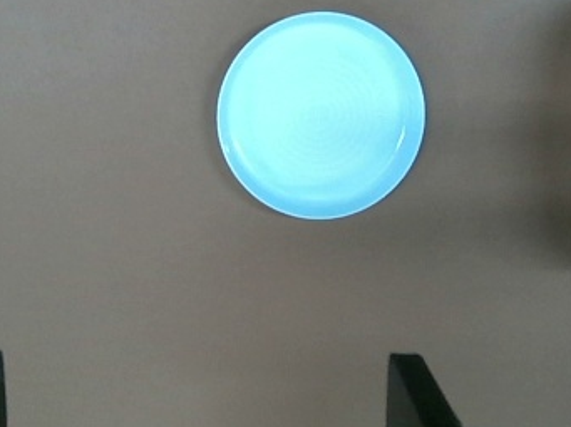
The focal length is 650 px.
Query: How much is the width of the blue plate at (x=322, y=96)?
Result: 0.185 meters
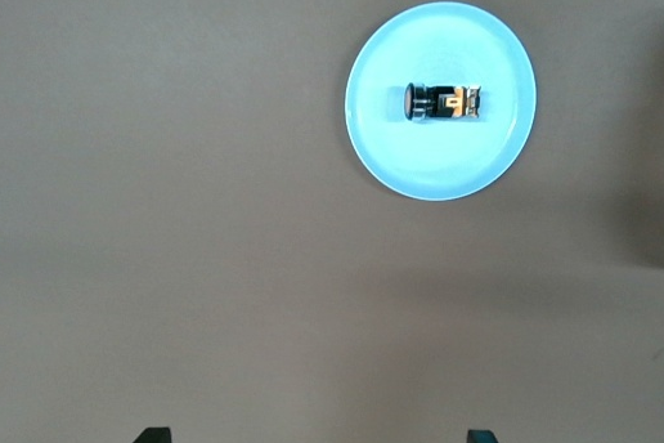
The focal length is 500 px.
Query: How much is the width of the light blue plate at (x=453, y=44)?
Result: 0.187 meters
